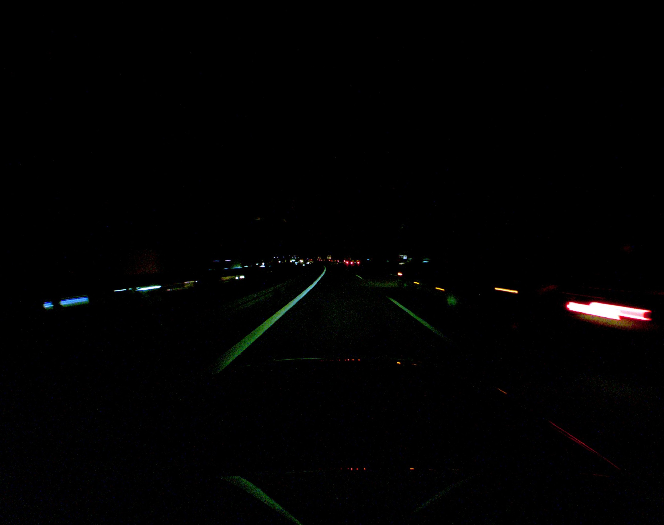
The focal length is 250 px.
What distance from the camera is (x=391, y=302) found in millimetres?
9079

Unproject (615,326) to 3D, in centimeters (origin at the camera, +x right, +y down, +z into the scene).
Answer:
(328, 77, 292)

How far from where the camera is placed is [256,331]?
5619 mm

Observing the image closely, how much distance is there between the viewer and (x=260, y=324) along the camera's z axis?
6183mm

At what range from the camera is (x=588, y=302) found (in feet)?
9.55

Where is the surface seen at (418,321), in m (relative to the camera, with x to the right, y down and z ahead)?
(2.03, 1.48, 6.19)

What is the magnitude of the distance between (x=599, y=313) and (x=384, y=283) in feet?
44.9

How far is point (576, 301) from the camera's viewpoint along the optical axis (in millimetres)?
3037

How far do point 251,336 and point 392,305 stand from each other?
506cm

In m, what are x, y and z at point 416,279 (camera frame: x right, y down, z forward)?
(2.97, 0.68, 9.25)

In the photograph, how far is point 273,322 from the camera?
21.2 ft

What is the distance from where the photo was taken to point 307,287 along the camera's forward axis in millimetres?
15140

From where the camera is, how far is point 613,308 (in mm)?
2685

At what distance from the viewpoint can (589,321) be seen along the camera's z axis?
290 cm
